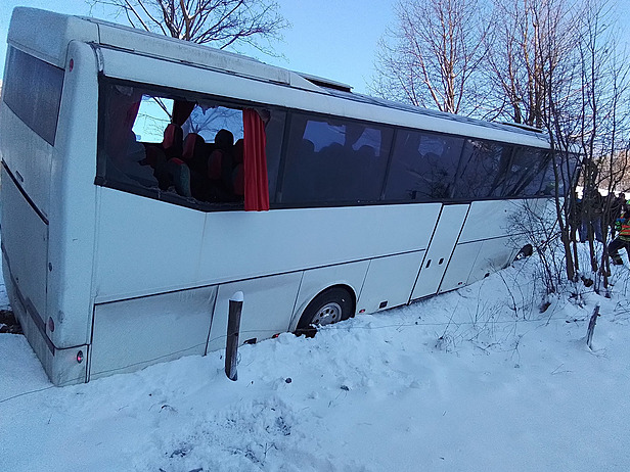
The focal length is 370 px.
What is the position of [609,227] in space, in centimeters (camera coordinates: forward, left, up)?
(648, -509, 15)

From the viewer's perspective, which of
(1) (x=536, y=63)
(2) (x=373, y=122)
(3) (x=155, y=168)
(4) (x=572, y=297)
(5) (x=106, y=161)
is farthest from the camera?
(1) (x=536, y=63)

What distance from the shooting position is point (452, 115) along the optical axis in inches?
239

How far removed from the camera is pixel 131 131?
3007 mm

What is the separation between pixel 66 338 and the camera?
283 cm

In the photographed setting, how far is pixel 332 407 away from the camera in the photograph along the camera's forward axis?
3.27 meters

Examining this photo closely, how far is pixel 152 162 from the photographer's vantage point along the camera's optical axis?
3.43 meters

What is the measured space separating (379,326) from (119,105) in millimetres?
3847

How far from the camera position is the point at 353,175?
434 centimetres

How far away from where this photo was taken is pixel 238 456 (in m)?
2.64

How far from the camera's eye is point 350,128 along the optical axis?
415 centimetres

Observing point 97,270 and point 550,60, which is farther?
point 550,60

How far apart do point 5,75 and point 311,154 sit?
139 inches

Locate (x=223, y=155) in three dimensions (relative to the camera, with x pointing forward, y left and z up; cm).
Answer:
(362, 89, 78)

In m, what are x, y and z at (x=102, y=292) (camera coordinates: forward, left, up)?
(2.91, 1.66, -0.44)

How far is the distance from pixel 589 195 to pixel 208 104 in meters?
6.15

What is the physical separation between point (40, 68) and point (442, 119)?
15.2 feet

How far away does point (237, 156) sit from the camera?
361 cm

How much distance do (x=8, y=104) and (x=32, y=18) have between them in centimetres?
120

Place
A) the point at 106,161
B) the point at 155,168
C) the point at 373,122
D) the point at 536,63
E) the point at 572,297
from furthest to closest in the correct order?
the point at 536,63
the point at 572,297
the point at 373,122
the point at 155,168
the point at 106,161

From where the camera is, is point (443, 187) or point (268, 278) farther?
point (443, 187)

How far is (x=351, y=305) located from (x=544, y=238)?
4.63 metres

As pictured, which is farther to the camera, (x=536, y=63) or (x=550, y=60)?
(x=536, y=63)
